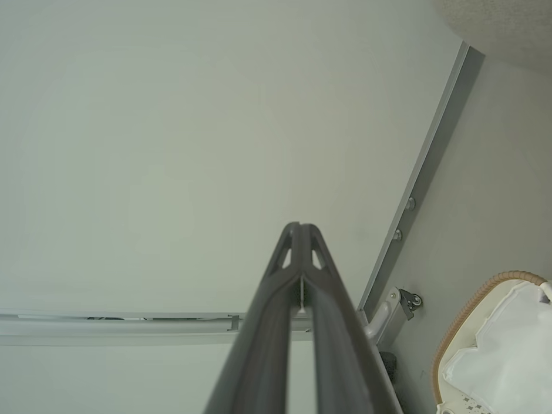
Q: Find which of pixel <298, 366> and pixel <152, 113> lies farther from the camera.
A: pixel <298, 366>
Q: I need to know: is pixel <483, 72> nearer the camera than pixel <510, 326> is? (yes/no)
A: no
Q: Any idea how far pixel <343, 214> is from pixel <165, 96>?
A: roughly 49.8 centimetres
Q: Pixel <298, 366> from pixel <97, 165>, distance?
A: roughly 69.8 centimetres
